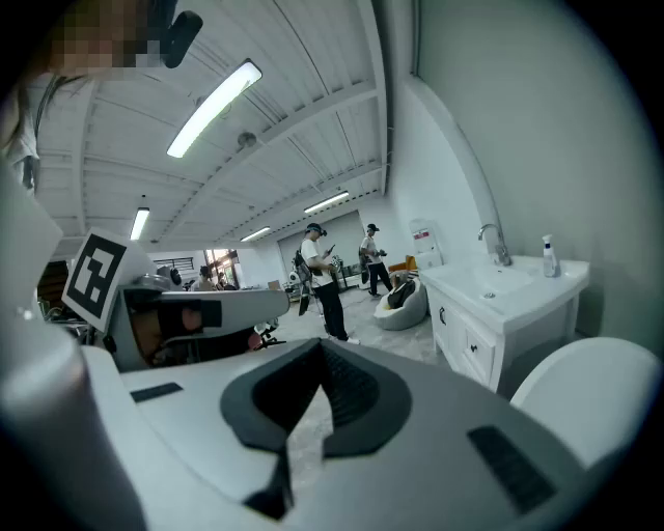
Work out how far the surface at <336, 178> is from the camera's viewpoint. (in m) 3.30 m.
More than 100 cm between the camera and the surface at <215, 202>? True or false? True.
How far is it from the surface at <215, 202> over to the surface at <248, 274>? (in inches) 105 in.
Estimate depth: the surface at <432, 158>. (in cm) 120 cm.
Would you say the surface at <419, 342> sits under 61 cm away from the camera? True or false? False.
